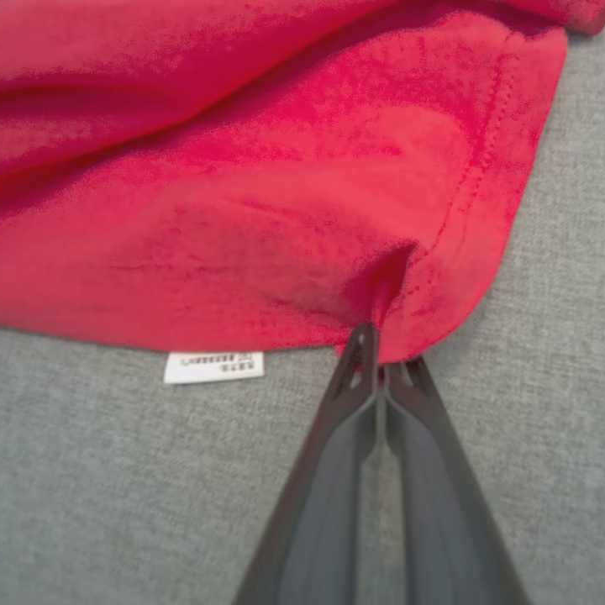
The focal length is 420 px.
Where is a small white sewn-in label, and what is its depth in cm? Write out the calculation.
Location: (214, 368)
Endpoints: (164, 369), (264, 367)
Size in pixels = sqrt((264 - 164)^2 + (369 - 367)^2) = 100 px
True size ≈ 2.7 cm
Distance = focal length * true size / size in pixels = 420 * 2.7 / 100 = 11.3 cm
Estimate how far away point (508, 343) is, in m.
0.100
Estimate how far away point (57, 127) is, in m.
0.121
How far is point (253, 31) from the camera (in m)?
0.117
